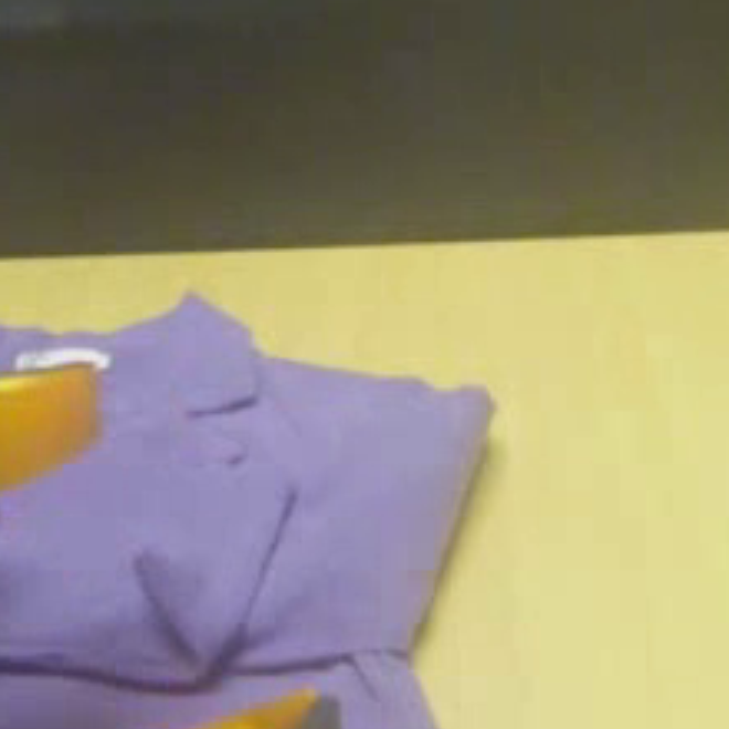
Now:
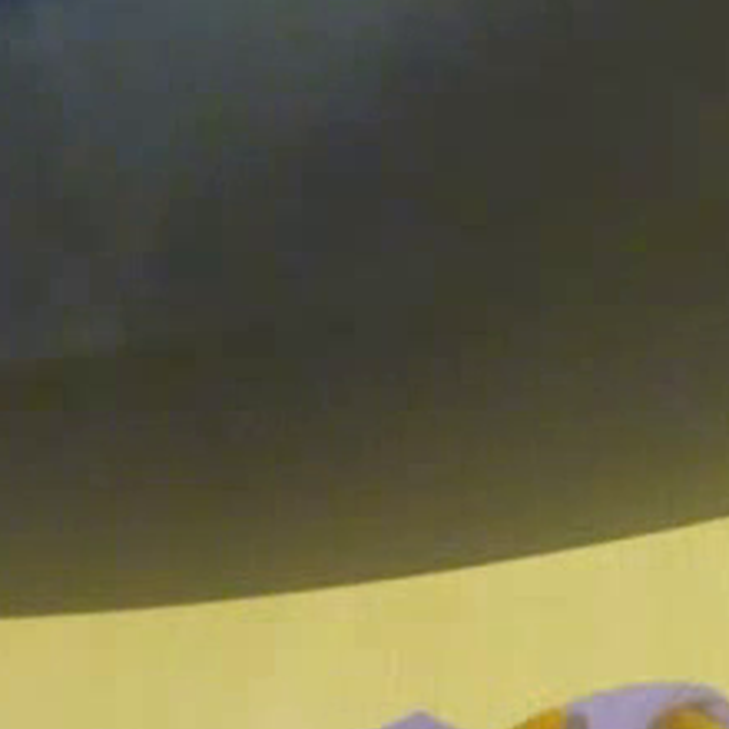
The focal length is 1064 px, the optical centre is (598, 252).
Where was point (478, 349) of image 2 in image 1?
[282, 79]
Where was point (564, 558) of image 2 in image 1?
[301, 248]
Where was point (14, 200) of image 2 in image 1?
out of view
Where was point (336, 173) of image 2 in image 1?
out of view
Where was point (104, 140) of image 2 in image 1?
out of view
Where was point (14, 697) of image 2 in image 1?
out of view
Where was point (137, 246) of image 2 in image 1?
out of view
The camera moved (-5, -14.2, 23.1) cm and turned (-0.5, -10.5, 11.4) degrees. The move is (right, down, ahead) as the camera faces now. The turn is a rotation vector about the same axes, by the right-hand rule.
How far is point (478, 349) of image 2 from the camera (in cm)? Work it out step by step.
Same point in image 1: (282, 79)
Lens distortion: too large to triangulate
Depth ~ 42.3 cm
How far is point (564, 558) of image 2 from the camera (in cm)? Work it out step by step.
Same point in image 1: (301, 248)
Lens distortion: too large to triangulate
Depth ~ 46.7 cm
